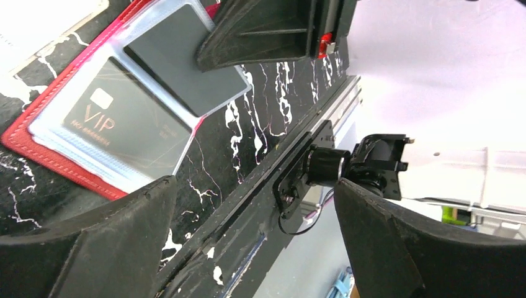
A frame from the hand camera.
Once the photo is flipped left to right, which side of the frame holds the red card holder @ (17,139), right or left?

Right

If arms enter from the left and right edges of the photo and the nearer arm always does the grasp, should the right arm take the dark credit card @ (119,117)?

No

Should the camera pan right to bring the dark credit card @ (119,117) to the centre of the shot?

No

